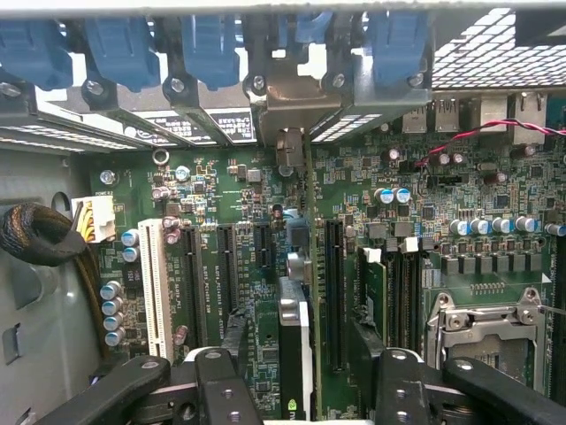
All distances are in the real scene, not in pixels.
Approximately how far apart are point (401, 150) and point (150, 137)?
136mm

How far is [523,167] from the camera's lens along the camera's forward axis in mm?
206

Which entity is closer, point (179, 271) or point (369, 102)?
point (369, 102)

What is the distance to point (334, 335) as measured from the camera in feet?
0.68

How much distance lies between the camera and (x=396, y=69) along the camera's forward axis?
8.2 cm

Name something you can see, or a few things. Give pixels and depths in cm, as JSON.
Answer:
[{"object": "motherboard", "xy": [230, 204], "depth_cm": 20.0}, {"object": "gpu", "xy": [295, 346], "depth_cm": 13.7}]

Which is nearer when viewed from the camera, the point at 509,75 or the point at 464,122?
the point at 509,75

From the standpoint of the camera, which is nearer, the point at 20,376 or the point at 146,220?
the point at 20,376

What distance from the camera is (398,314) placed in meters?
0.21

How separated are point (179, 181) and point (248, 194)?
0.128ft

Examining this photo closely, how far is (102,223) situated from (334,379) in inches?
6.40

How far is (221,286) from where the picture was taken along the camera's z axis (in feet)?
0.67

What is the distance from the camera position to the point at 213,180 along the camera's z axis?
7.80 inches

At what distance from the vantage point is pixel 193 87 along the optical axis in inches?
3.46

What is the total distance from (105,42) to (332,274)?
0.529 ft

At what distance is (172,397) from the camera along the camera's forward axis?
0.09 meters

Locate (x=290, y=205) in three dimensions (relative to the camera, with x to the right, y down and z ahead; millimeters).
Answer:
(5, -6, 202)

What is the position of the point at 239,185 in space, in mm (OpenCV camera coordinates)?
(-25, -18, 199)
